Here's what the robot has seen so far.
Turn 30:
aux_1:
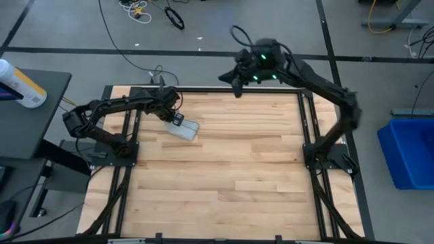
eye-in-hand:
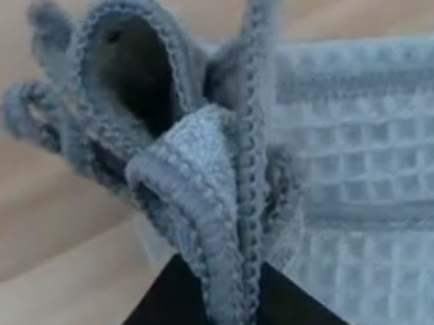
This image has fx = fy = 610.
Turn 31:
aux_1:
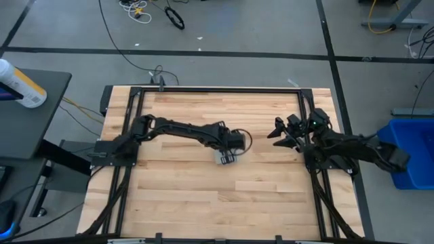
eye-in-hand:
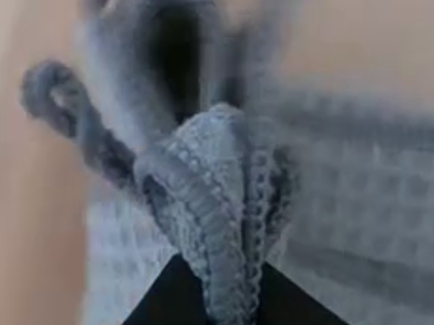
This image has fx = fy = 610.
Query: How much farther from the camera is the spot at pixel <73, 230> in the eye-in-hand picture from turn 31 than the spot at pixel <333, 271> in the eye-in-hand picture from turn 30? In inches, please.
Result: 1.1 in
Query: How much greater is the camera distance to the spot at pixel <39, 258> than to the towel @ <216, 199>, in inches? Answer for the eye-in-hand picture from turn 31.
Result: 3.7 in
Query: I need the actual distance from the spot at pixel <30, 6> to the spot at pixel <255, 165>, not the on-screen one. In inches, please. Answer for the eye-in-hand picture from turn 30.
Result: 3.3 in
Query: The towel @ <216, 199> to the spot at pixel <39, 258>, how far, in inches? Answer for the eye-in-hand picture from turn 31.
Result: 4.4 in
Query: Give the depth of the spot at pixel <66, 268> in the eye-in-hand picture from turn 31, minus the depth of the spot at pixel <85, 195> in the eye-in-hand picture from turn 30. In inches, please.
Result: 1.0 in
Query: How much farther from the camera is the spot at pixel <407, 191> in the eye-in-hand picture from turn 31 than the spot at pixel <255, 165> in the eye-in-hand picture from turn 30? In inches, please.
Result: 2.8 in
